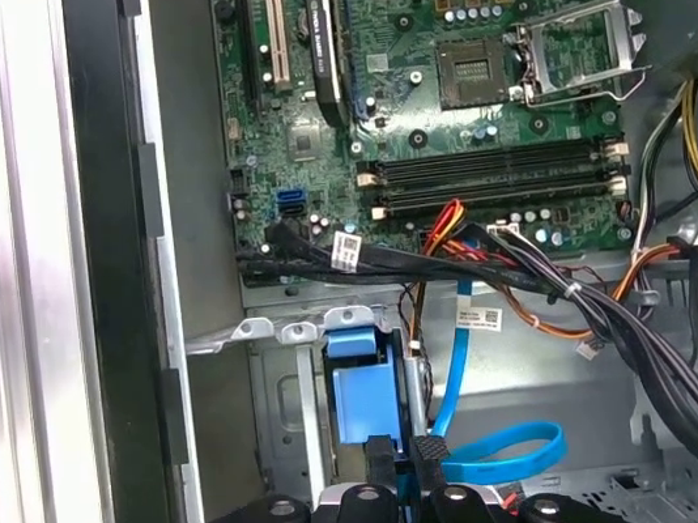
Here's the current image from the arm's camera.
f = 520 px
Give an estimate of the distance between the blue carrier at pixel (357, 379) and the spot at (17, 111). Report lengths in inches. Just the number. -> 13
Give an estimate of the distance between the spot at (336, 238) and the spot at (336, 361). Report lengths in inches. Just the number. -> 3
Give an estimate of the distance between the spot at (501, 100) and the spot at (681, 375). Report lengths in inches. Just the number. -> 7
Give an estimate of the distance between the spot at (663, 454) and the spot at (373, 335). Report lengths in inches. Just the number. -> 10
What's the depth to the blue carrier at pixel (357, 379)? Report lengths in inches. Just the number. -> 7
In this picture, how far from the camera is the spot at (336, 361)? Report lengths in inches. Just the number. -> 7
